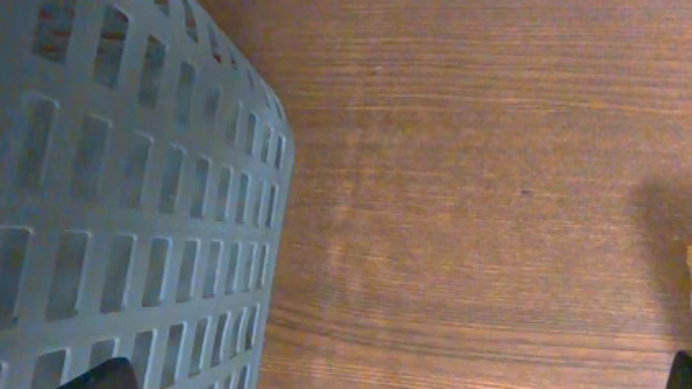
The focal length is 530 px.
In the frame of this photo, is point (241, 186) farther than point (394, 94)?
No

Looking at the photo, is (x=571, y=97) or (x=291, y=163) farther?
(x=291, y=163)

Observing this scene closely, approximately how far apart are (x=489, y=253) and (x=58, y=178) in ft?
0.832

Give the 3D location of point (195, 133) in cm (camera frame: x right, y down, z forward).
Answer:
(-6.6, -2.7, 24.7)

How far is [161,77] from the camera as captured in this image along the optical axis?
0.216m

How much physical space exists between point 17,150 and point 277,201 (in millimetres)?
227

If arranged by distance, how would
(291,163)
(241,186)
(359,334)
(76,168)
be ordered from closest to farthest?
(76,168)
(241,186)
(359,334)
(291,163)

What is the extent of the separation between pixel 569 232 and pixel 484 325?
81 mm

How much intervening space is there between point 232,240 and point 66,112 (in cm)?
14.5

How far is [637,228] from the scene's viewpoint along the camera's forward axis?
1.032ft

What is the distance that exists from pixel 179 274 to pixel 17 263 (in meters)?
0.093

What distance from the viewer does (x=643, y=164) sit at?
1.045ft

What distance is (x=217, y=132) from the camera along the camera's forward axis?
270 millimetres

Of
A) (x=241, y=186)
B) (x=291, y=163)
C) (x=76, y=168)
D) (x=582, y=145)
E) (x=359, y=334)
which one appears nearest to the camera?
(x=76, y=168)

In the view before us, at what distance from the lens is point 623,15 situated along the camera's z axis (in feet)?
1.099

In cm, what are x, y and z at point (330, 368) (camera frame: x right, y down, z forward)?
(-1.0, 11.8, 36.3)

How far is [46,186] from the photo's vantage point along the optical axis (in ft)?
0.529

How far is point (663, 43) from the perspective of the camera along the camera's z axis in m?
0.325

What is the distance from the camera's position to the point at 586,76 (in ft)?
1.107

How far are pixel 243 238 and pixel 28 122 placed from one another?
174mm

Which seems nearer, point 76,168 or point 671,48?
point 76,168

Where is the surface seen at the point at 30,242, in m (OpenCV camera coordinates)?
(-0.087, 0.013, 0.158)

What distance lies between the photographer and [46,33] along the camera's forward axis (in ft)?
0.523
